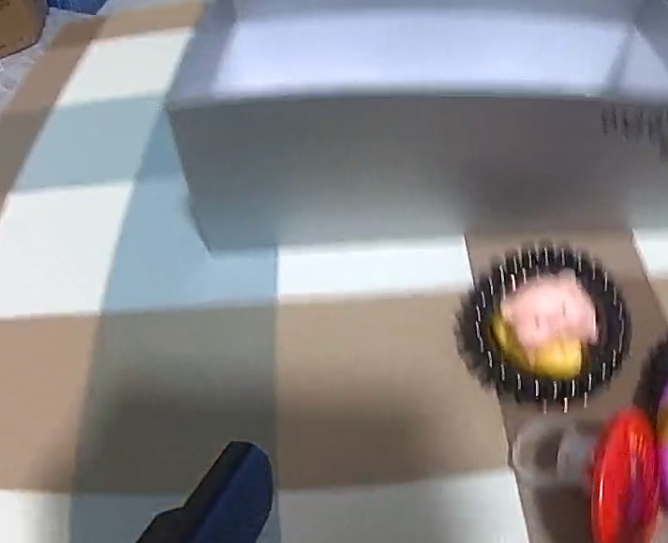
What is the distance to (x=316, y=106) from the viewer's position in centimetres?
15.0

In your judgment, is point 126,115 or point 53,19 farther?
point 53,19

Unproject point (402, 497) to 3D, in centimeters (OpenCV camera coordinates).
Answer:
(1.6, 5.8, 14.1)

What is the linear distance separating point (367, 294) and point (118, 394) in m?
0.09

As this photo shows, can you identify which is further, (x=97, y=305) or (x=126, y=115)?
(x=126, y=115)

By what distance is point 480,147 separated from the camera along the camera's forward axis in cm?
16.0

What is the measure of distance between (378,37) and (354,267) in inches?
4.19

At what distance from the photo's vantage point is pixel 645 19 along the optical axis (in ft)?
0.68

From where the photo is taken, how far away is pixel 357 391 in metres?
0.16

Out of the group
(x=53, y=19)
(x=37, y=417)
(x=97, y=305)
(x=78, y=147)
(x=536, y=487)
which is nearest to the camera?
(x=536, y=487)

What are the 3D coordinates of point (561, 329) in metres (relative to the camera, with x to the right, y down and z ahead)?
(0.061, 0.016, 0.147)

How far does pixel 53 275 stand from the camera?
0.645 feet

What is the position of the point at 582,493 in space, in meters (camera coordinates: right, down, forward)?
(0.064, 0.060, 0.135)

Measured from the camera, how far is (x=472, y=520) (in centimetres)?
13.5

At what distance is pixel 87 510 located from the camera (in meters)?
0.14

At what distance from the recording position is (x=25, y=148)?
24.5cm

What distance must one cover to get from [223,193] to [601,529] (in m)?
0.14

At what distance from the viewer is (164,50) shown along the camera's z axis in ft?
0.94

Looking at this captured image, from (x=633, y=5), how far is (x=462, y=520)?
21.8 centimetres

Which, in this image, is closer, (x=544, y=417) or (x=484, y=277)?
(x=544, y=417)

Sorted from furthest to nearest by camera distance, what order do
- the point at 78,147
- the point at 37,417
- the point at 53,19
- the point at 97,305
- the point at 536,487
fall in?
1. the point at 53,19
2. the point at 78,147
3. the point at 97,305
4. the point at 37,417
5. the point at 536,487

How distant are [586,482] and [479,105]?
4.05 inches

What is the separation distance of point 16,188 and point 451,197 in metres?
0.19
